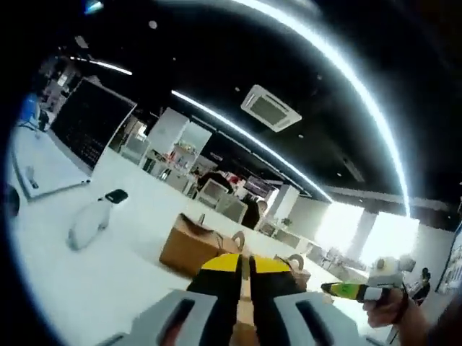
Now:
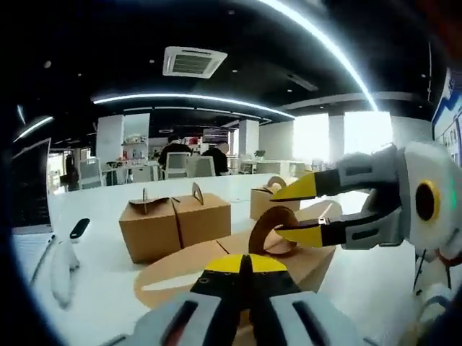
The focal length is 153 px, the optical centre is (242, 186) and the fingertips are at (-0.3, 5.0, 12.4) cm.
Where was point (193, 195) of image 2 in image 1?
[233, 239]
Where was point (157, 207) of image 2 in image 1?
[205, 234]
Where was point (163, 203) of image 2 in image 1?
[209, 233]
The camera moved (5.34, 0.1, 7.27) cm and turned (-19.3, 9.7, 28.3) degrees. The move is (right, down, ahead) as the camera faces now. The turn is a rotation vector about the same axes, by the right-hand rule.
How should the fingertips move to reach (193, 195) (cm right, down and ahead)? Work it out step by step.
Same point in image 1: (233, 239)
Lens distortion: too large to triangulate
Depth ≈ 31.0 cm
Right of the camera ≈ -10.4 cm
Down from the camera ≈ 2.0 cm
Offset = (right, down, depth) - fingertips = (-10.4, 2.0, 31.0) - (-0.3, 5.0, 12.4) = (-10.1, -3.0, 18.6) cm
Between the fingers? no
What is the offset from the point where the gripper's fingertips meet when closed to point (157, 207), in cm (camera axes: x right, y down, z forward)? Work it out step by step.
Same point in image 1: (205, 234)
Lens distortion: too large to triangulate
Depth ≈ 23.7 cm
Right of the camera ≈ -14.9 cm
Down from the camera ≈ 3.7 cm
Offset = (right, down, depth) - fingertips = (-14.9, 3.7, 23.7) - (-0.3, 5.0, 12.4) = (-14.6, -1.3, 11.3) cm
Between the fingers? no
